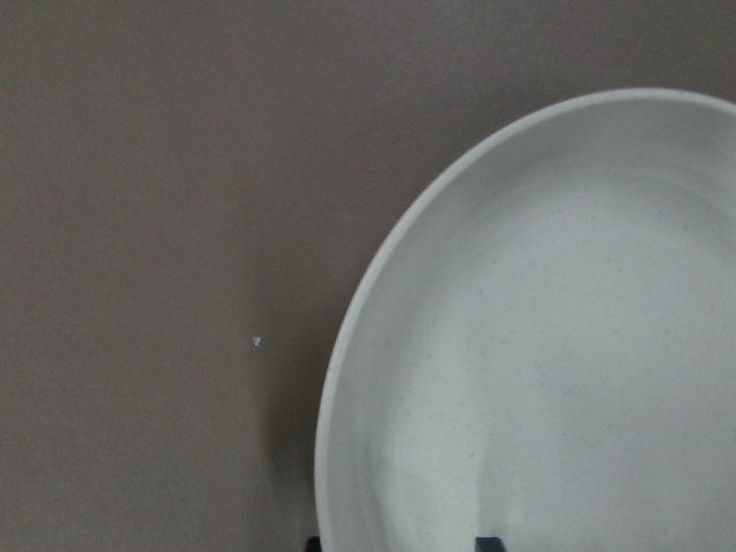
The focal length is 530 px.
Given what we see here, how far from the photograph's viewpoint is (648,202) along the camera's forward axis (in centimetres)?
16.4

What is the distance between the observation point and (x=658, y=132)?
0.153 m

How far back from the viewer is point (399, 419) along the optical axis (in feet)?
0.499

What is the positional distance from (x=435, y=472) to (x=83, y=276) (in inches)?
4.32

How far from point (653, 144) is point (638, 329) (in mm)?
56

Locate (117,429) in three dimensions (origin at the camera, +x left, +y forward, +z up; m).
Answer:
(0.066, 0.140, -0.039)

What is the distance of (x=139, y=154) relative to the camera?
141mm

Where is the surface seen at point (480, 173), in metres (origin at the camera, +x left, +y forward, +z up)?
(-0.031, 0.150, 0.030)

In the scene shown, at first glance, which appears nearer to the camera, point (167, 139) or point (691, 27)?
point (167, 139)

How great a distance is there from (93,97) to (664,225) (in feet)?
0.552

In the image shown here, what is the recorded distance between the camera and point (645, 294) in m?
0.166

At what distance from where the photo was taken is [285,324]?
5.87 inches

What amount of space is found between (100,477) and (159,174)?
3.19 inches

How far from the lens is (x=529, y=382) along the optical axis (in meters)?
0.159

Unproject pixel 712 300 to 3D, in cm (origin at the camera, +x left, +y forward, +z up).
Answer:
(-10.9, 17.0, -0.7)

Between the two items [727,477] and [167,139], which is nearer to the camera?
[167,139]

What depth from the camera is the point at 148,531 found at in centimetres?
14.2

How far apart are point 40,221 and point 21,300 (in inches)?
0.82

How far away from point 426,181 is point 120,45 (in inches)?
3.54

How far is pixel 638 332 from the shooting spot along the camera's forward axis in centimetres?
16.6
